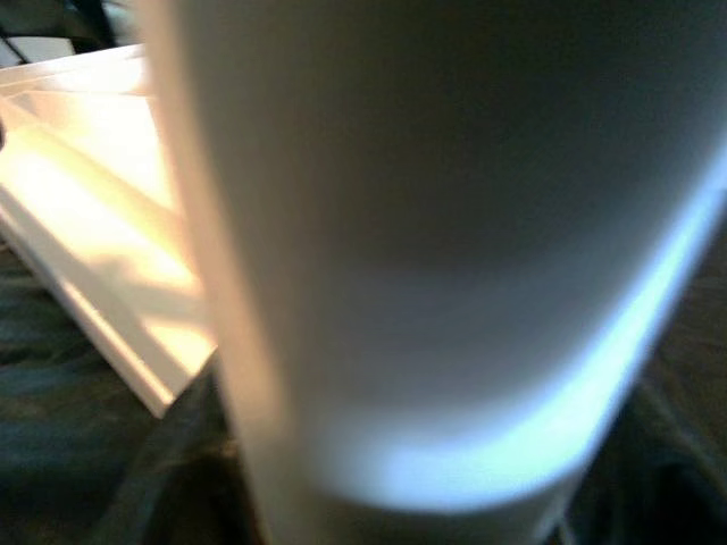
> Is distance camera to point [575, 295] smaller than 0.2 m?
yes
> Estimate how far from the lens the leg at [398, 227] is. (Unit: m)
about 0.055 m
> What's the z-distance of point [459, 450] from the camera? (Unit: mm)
about 65 mm
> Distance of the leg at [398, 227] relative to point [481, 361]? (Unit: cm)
about 2.1 cm
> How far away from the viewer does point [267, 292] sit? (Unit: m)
about 0.061 m
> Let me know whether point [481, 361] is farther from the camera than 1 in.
yes
